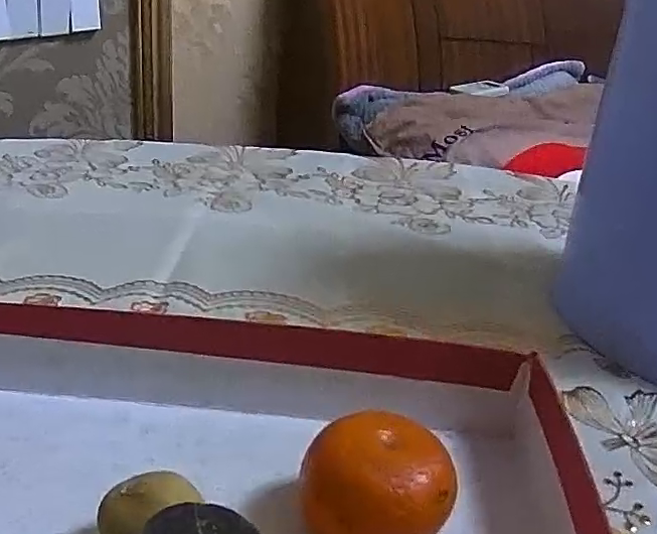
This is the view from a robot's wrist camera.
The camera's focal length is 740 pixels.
Q: Report the depth value at the spot at pixel x=352, y=198. (in inches) No need to be exact.
A: Roughly 20 in.
Q: Please tell me the depth of the spot at pixel x=564, y=155 as seen from the camera. (in inches) No need to be exact.
A: Roughly 41 in.
Q: Please tell me the depth of the spot at pixel x=457, y=322 as seen from the camera. (in inches) No need to be exact.
A: Roughly 14 in.
Q: So how much further back is the spot at pixel x=546, y=58 than the spot at pixel x=540, y=456, then in inches? No need to be exact.
A: Roughly 52 in.
